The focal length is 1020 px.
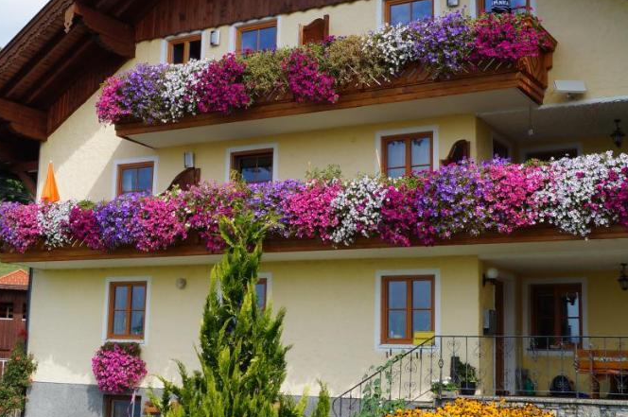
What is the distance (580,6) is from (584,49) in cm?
82

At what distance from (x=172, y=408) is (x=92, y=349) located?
12.8 meters

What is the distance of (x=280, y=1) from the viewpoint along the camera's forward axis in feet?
71.4

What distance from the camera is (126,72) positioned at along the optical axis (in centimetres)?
2335

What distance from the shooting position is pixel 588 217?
16622mm

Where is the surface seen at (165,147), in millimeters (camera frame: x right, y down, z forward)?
(-3355, -1384, 22664)

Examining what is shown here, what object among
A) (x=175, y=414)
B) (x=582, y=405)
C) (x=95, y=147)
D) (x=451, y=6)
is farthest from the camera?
(x=95, y=147)

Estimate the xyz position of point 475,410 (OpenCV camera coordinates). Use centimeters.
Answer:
(193, 243, 1252)

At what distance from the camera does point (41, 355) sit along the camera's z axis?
2354cm

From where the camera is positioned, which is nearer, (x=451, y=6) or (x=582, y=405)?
(x=582, y=405)

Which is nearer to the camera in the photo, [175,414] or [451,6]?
[175,414]

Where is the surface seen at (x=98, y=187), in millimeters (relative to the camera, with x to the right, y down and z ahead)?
(-5040, -485, 23491)

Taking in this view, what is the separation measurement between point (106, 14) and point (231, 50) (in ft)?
10.5

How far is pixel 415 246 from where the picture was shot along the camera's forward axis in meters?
18.5

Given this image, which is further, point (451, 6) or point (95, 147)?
point (95, 147)

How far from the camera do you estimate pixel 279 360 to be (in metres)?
11.3

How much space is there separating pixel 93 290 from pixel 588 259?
35.9 ft

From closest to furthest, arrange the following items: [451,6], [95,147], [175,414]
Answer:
[175,414], [451,6], [95,147]

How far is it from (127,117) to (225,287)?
11.1 metres

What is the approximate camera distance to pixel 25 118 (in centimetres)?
2388

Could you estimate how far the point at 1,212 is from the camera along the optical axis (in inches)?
884

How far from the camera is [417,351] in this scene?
19.0 metres

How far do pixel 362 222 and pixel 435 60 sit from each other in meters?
3.16
